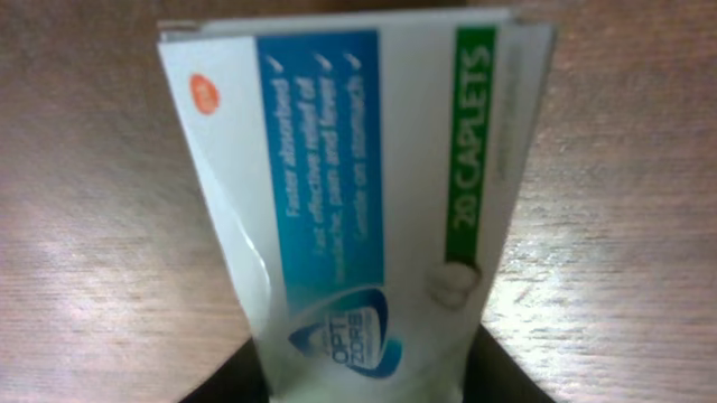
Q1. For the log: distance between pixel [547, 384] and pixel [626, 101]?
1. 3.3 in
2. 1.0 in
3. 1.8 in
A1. 1.

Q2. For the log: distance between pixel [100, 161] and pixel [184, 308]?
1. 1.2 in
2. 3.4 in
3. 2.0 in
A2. 3.

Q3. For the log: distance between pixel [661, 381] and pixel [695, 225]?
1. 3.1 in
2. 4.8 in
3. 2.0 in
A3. 3.

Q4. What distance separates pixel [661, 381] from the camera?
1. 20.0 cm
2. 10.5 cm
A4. 2.

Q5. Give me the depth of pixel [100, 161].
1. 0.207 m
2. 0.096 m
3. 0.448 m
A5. 2.

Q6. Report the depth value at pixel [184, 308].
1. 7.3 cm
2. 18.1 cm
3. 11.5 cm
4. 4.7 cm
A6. 3.

